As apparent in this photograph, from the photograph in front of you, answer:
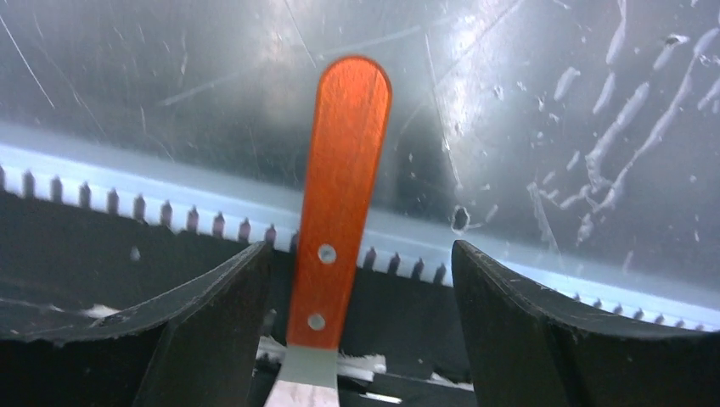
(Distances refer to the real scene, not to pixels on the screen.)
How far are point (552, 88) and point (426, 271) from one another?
0.286 feet

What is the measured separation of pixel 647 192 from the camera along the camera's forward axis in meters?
0.150

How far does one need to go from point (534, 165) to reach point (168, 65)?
0.143 metres

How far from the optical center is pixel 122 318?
3.02 inches

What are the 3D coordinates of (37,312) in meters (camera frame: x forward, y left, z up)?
(0.161, 0.145, -0.048)

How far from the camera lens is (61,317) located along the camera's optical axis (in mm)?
162

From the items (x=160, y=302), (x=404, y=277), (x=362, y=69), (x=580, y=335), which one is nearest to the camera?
(x=580, y=335)

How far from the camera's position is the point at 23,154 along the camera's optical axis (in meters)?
0.140

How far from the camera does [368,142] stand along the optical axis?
124mm

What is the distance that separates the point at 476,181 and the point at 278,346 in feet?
0.380

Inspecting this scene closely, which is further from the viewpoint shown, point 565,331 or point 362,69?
point 362,69

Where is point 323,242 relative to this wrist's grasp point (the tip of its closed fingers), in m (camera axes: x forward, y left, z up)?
(-0.011, 0.014, 0.004)

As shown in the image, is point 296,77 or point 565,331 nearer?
point 565,331

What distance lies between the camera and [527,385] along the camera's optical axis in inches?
3.16

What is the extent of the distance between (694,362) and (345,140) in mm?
101

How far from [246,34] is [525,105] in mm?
104

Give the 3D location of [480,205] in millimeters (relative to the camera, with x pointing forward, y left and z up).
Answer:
(149, -46, 0)

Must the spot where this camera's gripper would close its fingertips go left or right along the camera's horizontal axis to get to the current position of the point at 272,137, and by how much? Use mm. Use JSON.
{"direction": "left", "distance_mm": 34}

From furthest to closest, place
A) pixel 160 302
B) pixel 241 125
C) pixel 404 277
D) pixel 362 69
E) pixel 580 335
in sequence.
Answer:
1. pixel 404 277
2. pixel 241 125
3. pixel 362 69
4. pixel 160 302
5. pixel 580 335

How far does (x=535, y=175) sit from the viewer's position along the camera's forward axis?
0.146m

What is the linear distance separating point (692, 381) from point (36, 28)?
19.4cm

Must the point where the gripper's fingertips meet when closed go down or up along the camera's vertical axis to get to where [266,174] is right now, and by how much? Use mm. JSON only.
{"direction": "up", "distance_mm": 31}

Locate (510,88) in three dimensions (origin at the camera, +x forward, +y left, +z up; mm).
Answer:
(135, -53, 43)

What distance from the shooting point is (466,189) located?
0.147 meters

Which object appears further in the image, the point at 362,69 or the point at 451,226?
the point at 451,226

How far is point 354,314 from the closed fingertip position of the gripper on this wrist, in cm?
3.4

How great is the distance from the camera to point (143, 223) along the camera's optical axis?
0.490 feet
